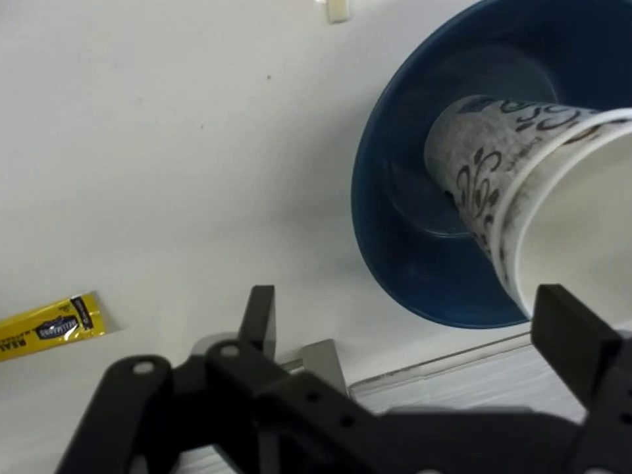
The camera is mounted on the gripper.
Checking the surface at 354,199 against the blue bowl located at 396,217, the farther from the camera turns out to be the blue bowl located at 396,217.
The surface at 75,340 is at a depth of 30.4 centimetres.
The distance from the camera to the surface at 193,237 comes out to 29.3 centimetres.
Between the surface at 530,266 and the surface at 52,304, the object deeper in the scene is the surface at 52,304.
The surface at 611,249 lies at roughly 21.5 centimetres from the camera.
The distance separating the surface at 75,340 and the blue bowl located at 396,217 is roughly 21.5 centimetres.
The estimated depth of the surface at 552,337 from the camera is 14.7 centimetres.
